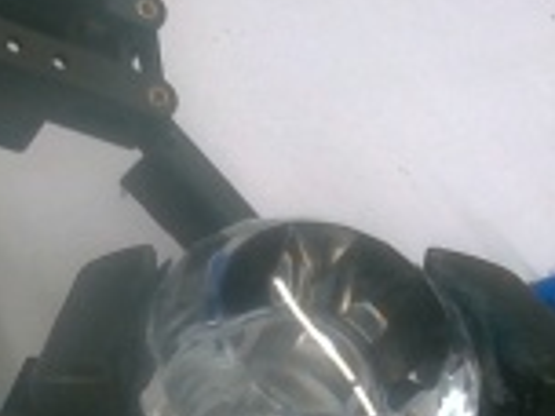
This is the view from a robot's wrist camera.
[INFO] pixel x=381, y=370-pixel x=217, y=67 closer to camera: Pixel x=381, y=370
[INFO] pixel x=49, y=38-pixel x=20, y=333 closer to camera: Pixel x=49, y=38
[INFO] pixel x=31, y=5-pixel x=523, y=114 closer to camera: Pixel x=31, y=5
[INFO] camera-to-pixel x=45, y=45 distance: 16.9cm
